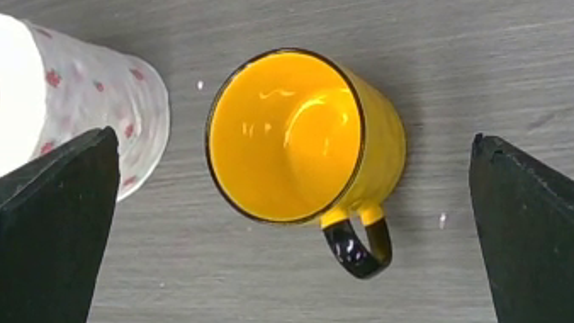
Prompt: Which of the flower-printed paper towel roll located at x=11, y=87 or the yellow mug would a wiper moving upward from the image's bottom border reach sooner?
Response: the yellow mug

Prompt: Reading the image from its right edge, does the flower-printed paper towel roll come later than the yellow mug?
Response: yes

Prompt: To get the flower-printed paper towel roll sliding away from the yellow mug, which side of it do I hit, left or right, camera view?
Response: right

